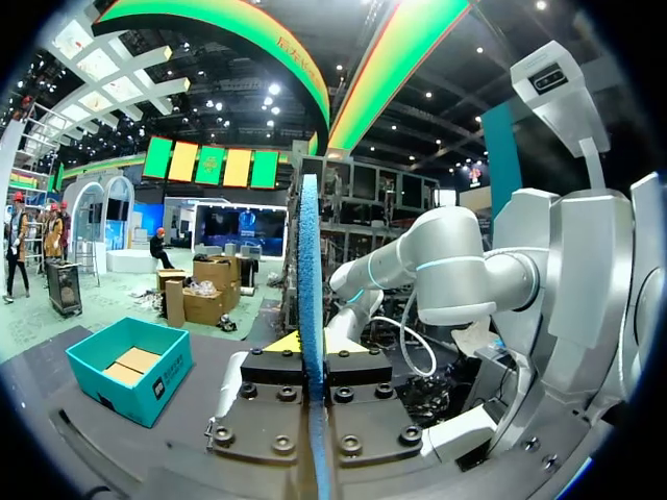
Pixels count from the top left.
please estimate depth for the surface at (422,102) Answer: around 4.72 metres
Okay, the surface at (175,181) versus the surface at (300,83): which one's closer to the camera? Answer: the surface at (300,83)
Depth estimate for the surface at (295,72), please. Answer: around 3.41 metres
How far off is the surface at (249,343) from whoever took this picture? Answer: around 0.90 metres
Depth of the surface at (368,142) from the viewer? Answer: around 6.79 metres
